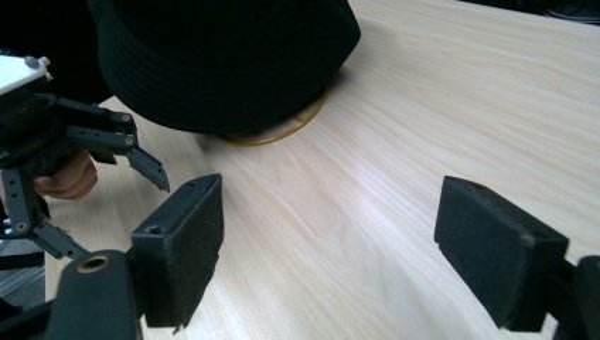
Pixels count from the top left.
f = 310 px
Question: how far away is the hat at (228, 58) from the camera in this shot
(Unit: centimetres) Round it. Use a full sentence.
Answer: From the lens, the hat at (228, 58) is about 28 cm away.

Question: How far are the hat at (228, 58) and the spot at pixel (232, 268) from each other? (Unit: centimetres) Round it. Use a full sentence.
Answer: Between the hat at (228, 58) and the spot at pixel (232, 268), the distance is 18 cm.

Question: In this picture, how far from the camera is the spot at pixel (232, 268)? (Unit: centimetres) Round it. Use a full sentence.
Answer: From the viewpoint of this photo, the spot at pixel (232, 268) is 26 cm away.

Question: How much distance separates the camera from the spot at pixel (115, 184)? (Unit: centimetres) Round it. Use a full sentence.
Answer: The distance from the camera to the spot at pixel (115, 184) comes out to 37 cm.

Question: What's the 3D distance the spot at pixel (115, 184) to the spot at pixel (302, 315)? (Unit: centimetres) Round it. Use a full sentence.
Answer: The Euclidean distance from the spot at pixel (115, 184) to the spot at pixel (302, 315) measures 29 cm.

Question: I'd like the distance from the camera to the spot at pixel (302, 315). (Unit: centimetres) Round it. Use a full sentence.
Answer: The image puts the spot at pixel (302, 315) at a depth of 22 cm.

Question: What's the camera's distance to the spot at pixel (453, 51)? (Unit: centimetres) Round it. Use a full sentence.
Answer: The estimated depth of the spot at pixel (453, 51) from the camera is 36 cm.

